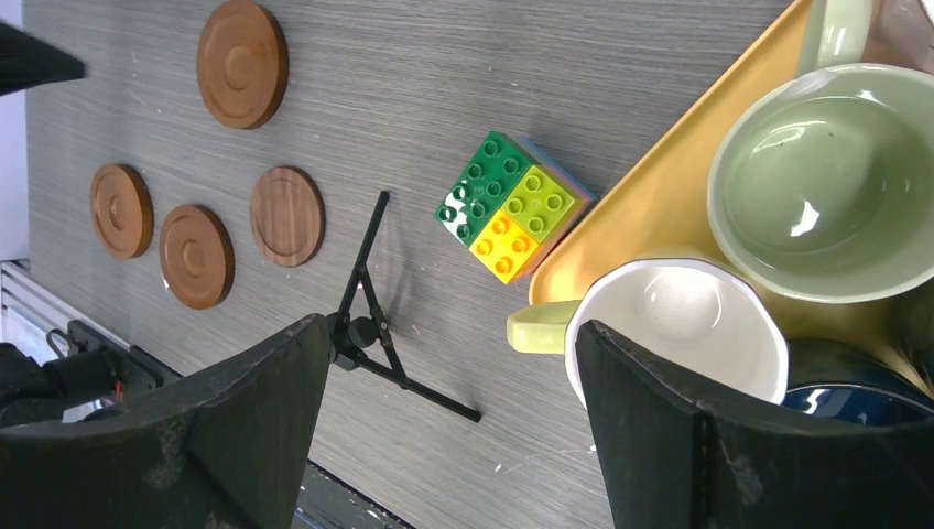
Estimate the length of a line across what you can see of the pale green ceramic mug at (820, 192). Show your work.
Real size ≈ 8.7 cm
Edge pixels: (820, 69), (820, 301)
Size in the image = 301 - 69 = 232 px
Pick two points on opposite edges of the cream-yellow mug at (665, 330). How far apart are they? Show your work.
Real size ≈ 11.2 cm
Edge pixels: (507, 334), (778, 328)
Size in the image = sqrt((778 - 507)^2 + (334 - 328)^2) = 271 px
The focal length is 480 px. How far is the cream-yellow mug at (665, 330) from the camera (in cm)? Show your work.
Distance from the camera = focal length * real size / size in the image = 480 * 11.2 / 271 = 19.8 cm
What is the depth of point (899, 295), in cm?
23.0
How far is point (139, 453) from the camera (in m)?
0.061
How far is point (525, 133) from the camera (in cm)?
32.0
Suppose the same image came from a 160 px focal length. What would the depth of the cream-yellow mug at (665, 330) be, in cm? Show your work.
Distance from the camera = focal length * real size / size in the image = 160 * 11.2 / 271 = 6.6 cm
